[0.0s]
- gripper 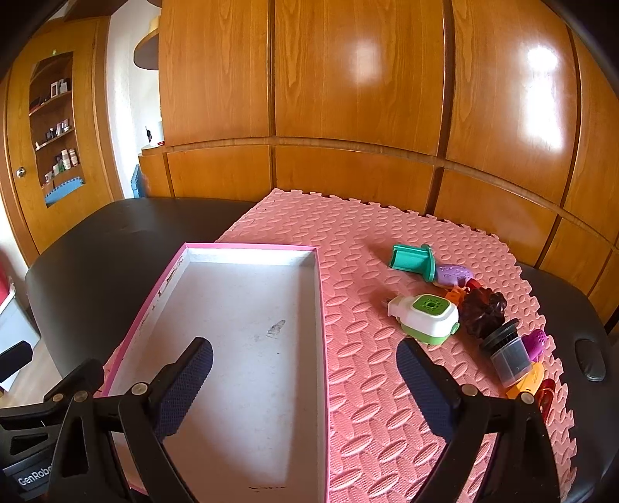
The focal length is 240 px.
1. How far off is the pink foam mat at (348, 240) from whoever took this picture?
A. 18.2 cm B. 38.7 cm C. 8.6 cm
B
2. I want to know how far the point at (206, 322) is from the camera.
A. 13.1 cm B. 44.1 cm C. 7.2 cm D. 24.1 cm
D
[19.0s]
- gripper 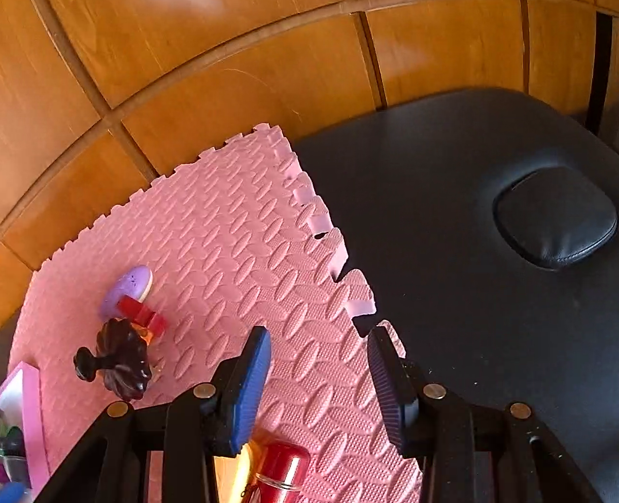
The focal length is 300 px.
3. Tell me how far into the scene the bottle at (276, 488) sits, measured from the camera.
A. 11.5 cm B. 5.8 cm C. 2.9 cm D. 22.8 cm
A
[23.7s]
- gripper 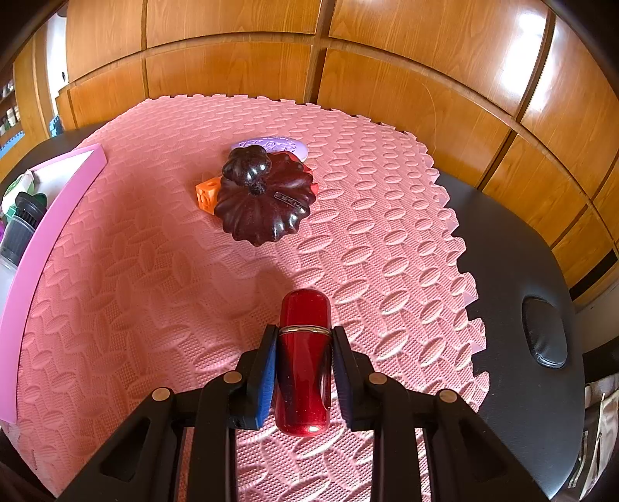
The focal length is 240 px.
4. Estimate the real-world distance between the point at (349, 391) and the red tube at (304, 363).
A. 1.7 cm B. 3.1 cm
B
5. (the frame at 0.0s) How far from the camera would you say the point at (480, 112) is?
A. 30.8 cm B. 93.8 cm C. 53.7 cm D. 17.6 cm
A
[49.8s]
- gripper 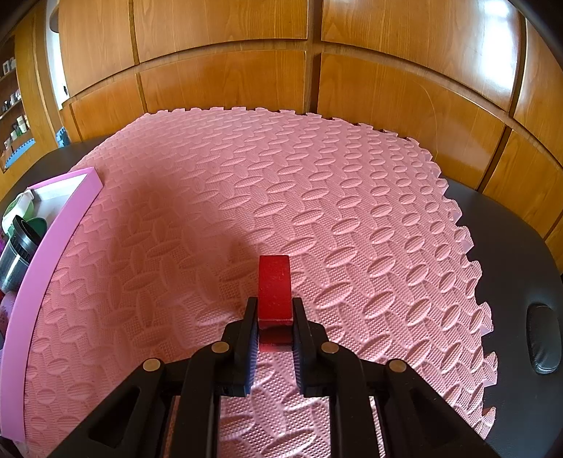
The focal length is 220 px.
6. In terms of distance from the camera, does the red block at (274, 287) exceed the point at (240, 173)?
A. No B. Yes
A
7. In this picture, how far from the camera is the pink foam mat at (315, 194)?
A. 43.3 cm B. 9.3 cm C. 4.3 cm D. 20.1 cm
D
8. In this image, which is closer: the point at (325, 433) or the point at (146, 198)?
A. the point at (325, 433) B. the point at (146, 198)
A
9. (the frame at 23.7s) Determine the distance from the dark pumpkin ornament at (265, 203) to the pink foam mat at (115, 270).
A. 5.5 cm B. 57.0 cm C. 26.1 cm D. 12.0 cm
D
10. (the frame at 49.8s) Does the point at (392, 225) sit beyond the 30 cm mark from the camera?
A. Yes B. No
B
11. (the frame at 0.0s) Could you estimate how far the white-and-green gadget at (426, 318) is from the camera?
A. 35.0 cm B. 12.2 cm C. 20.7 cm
C
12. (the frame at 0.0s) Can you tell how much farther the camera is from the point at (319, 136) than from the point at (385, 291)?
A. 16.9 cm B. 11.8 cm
A
